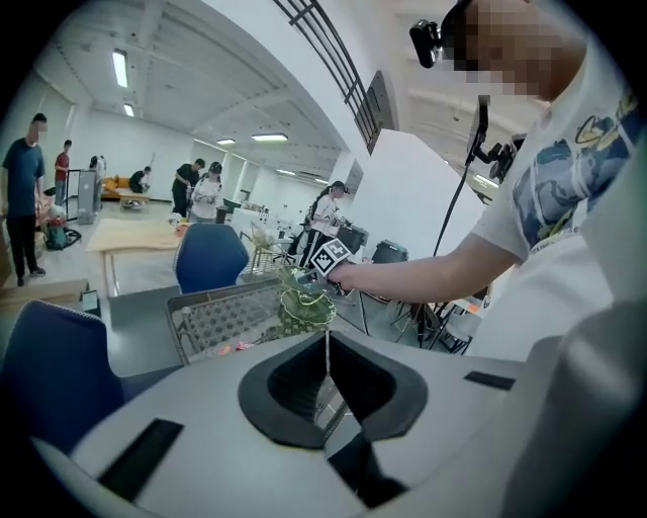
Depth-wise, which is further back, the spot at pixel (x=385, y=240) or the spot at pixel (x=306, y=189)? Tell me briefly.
Farther: the spot at pixel (x=306, y=189)
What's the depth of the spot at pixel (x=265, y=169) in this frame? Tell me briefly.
Somewhere near 5.84 meters.
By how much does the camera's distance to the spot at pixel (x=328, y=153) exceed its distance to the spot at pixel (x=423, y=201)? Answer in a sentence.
The spot at pixel (x=328, y=153) sits 0.56 meters further back.
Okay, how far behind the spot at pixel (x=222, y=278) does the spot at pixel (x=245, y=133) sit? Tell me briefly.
Roughly 2.44 meters.
